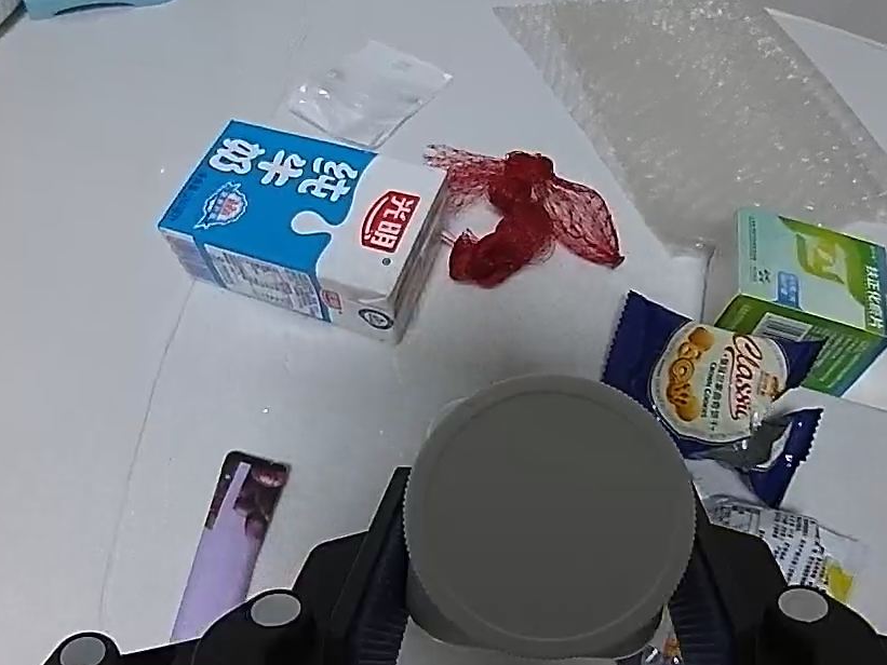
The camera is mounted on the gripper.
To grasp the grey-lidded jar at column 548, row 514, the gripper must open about 3.6 cm.
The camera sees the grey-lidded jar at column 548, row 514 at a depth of 7.9 cm.
